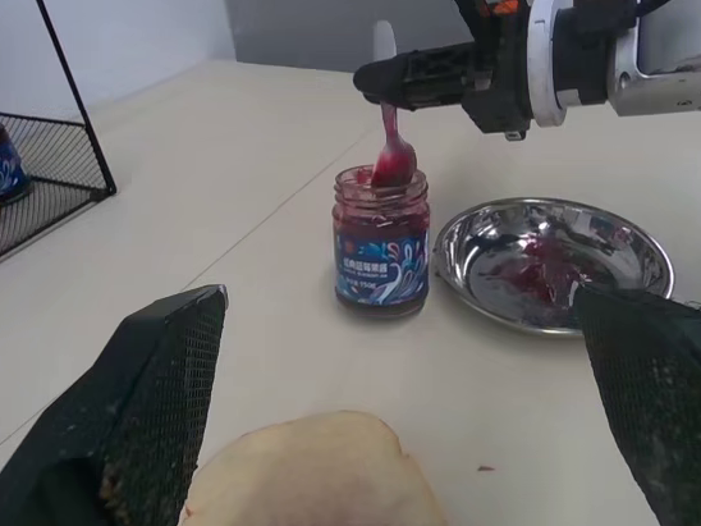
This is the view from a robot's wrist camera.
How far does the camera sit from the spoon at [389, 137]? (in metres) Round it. 0.29 m
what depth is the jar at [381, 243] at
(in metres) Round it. 0.28 m
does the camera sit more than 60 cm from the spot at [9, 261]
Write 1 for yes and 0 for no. 0
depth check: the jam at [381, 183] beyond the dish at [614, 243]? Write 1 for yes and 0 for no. 0
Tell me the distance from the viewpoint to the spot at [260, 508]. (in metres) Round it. 0.21 m
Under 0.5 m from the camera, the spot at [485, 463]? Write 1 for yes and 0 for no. 1
